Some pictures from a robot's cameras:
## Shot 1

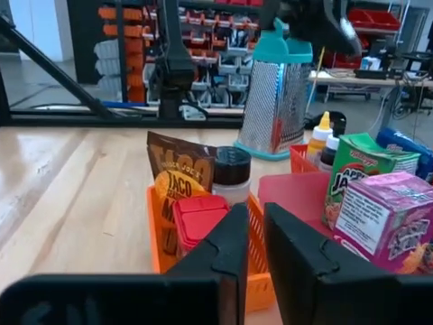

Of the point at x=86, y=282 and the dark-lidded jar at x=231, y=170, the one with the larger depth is the dark-lidded jar at x=231, y=170.
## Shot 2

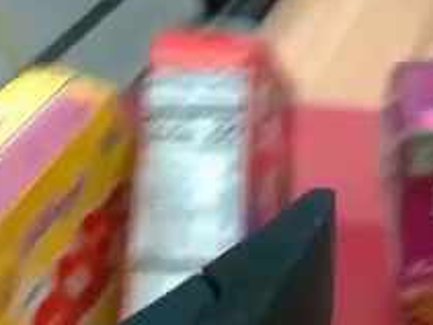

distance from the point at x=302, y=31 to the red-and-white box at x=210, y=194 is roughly 26.1 cm
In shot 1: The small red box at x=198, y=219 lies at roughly 23.4 cm from the camera.
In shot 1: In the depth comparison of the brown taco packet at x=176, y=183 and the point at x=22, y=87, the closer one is the brown taco packet at x=176, y=183.
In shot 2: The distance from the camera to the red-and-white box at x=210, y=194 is 22.4 cm.
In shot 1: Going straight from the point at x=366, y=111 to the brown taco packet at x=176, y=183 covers 460.5 cm.
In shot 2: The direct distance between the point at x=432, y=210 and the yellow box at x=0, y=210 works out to 12.8 cm.
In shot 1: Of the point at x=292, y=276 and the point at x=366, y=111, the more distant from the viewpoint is the point at x=366, y=111.
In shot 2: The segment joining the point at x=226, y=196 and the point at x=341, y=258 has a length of 11.3 cm.
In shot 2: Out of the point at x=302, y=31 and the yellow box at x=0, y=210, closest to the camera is the yellow box at x=0, y=210.
